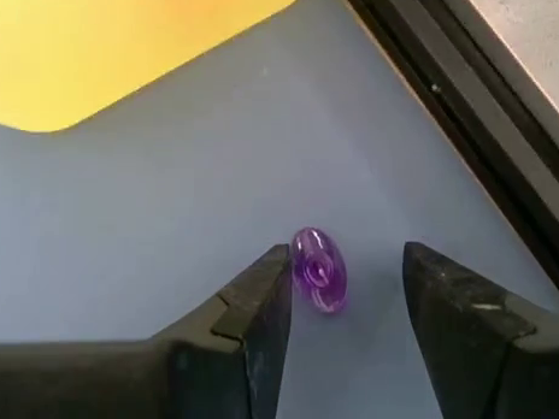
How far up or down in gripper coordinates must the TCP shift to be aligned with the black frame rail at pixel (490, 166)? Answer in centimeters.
2.4 centimeters up
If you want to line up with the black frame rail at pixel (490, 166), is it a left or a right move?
right
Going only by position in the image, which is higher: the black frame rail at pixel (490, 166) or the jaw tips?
the black frame rail at pixel (490, 166)
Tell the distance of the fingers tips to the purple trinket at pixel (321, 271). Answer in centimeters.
0.8 centimeters
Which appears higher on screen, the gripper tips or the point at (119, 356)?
the gripper tips
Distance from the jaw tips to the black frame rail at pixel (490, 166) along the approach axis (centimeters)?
1.8 centimeters
